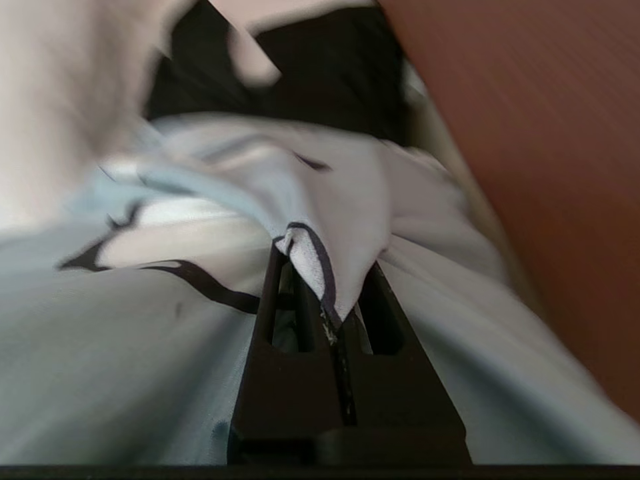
Prompt: Which one's further back, the spot at (x=538, y=150) or the spot at (x=618, y=65)? Reply in plain English.
Response: In terms of distance to the camera, between the spot at (x=538, y=150) and the spot at (x=618, y=65) the larger belongs to the spot at (x=538, y=150).

Prompt: Which one is closer to the lens, the spot at (x=609, y=55) or the spot at (x=117, y=100), in this image? Reply in plain English.
Response: For the spot at (x=609, y=55) versus the spot at (x=117, y=100), closer to the camera is the spot at (x=609, y=55).

Prompt: Report the point-to-point distance between the spot at (x=618, y=65) and the spot at (x=550, y=168). Report lengths in inches. Reply in plain English.
Response: The straight-line distance between the spot at (x=618, y=65) and the spot at (x=550, y=168) is 4.0 inches.

Prompt: Which of the spot at (x=7, y=217) and the spot at (x=530, y=111) is the camera farther from? Reply in plain English.
Response: Ranking the spot at (x=7, y=217) and the spot at (x=530, y=111) by depth, the farther comes out as the spot at (x=7, y=217).

